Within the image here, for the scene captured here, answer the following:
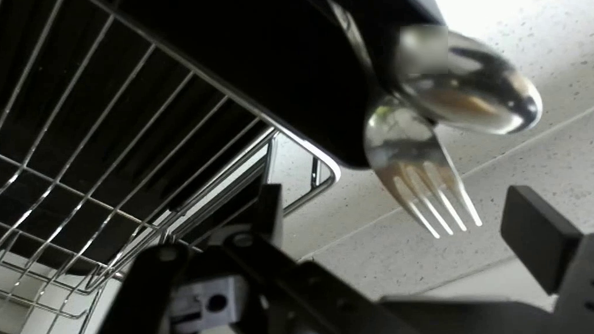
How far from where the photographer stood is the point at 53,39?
24.8 centimetres

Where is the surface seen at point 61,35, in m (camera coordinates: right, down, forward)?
(-0.134, -0.075, 0.246)

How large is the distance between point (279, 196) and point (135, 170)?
218mm

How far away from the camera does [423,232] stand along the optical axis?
0.428 metres

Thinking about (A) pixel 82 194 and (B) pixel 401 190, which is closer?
(B) pixel 401 190

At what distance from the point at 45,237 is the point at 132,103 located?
0.202 m

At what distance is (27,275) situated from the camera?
0.443 metres

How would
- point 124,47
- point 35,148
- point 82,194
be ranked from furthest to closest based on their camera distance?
1. point 82,194
2. point 35,148
3. point 124,47

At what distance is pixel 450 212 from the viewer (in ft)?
0.489

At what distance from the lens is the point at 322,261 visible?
0.520m

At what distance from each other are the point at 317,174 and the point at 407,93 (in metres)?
0.090

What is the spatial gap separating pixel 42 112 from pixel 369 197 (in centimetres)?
31.1

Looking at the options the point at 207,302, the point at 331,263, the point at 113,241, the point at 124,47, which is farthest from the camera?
the point at 331,263

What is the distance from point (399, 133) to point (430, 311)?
0.220 ft

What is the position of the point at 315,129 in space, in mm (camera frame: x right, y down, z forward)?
(7, -13, 147)

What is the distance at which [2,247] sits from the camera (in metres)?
0.424

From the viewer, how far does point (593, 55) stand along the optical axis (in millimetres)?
324

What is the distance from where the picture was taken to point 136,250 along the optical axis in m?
0.400

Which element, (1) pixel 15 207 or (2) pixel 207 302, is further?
(1) pixel 15 207

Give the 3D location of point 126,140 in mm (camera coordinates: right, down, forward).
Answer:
(-120, -19, 306)

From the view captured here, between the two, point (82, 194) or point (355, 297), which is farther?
point (82, 194)

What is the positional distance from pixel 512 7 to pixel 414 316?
0.953 feet

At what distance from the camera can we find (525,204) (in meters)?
0.143
